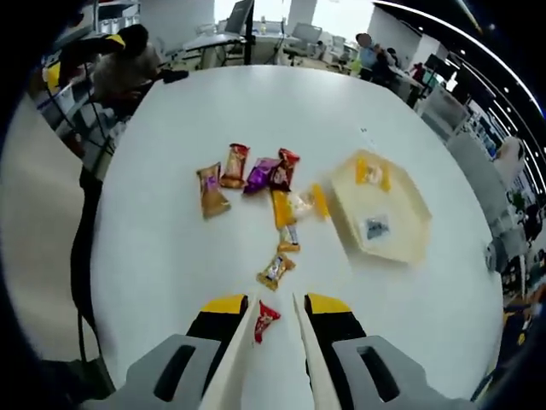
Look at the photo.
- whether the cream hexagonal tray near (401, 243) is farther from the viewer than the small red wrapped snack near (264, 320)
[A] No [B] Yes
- B
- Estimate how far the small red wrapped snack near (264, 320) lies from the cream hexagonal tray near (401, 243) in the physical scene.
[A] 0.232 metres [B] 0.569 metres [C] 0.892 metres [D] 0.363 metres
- A
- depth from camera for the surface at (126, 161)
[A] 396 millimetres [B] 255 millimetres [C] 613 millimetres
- B
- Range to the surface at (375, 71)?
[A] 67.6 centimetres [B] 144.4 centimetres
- B
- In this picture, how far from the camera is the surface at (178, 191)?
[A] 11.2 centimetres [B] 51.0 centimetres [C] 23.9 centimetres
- C
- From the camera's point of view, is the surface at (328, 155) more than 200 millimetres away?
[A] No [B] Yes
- B
